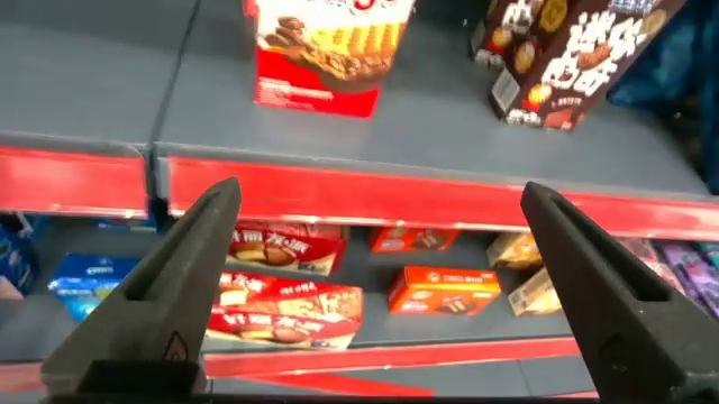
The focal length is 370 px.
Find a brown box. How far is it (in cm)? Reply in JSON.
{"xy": [573, 56], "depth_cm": 32.0}
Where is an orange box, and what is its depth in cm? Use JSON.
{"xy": [443, 288], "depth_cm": 61.7}
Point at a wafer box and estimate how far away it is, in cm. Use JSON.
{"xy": [326, 56], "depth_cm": 27.2}
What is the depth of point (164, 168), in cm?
23.4
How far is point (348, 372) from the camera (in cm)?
62.1
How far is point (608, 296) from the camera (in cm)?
8.0
